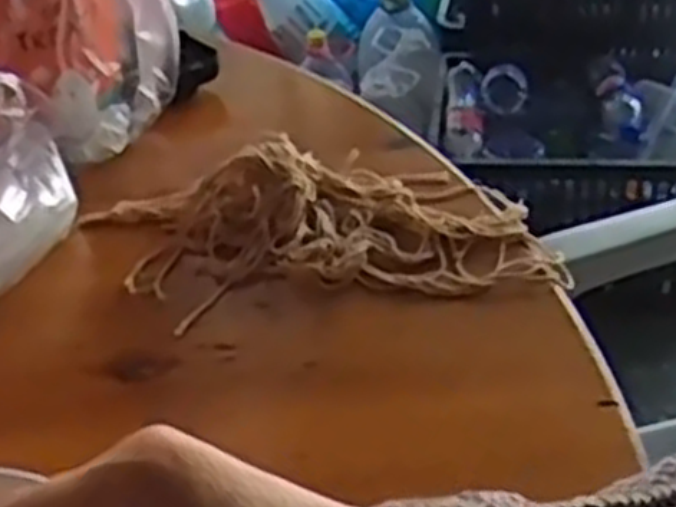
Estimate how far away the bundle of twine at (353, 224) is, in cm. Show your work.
Endpoints: (124, 288), (537, 239)
Physical size ~ 23.8 cm
Apparent size = sqrt((537 - 124)**2 + (288 - 239)**2) = 416 px
Focal length ~ 1090 px
Depth = focal length * physical size / apparent size = 1090 * 23.8 / 416 = 62.4 cm
